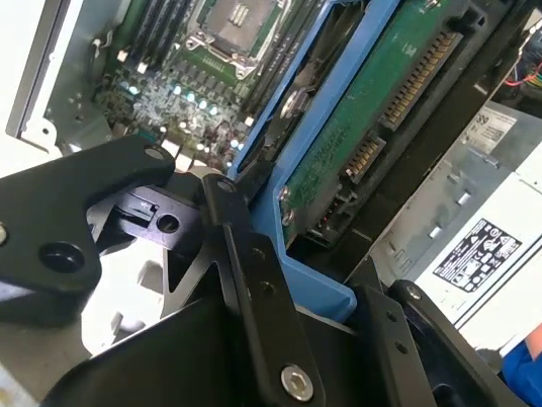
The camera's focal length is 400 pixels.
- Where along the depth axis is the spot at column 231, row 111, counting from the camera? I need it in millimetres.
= 426
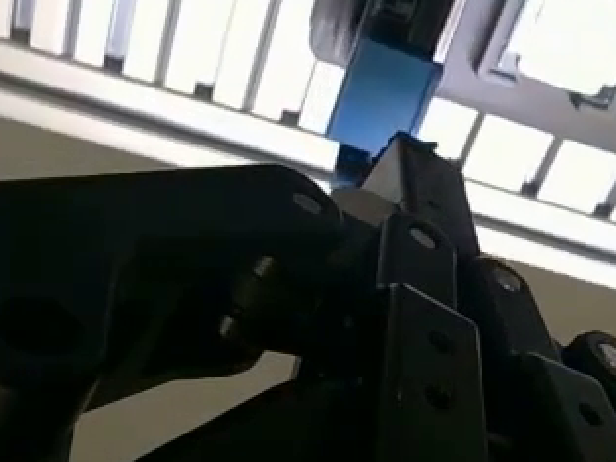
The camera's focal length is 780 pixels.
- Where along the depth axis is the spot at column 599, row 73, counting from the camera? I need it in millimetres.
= 318
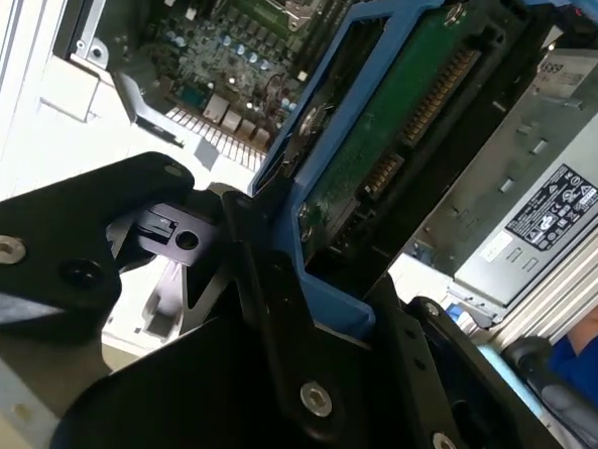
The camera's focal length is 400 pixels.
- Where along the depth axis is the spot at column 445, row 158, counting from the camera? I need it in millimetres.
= 109
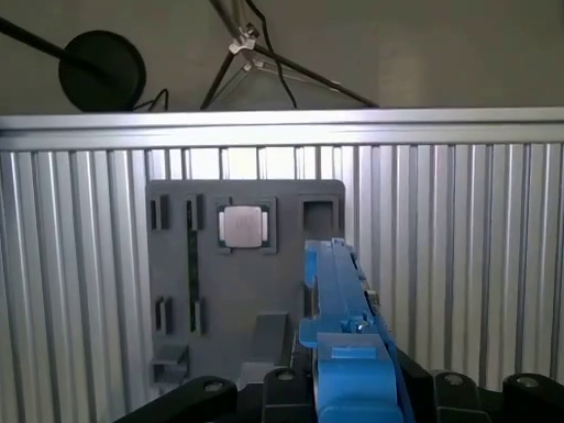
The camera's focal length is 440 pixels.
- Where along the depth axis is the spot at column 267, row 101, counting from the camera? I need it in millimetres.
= 1236
